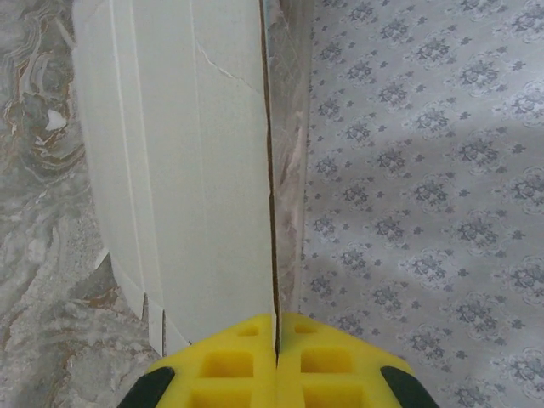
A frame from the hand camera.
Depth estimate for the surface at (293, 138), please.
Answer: 62.9 centimetres.
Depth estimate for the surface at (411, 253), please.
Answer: 53.0 centimetres.
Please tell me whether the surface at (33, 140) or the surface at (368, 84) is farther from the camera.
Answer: The surface at (368, 84).
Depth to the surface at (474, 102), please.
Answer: 48.9 centimetres.
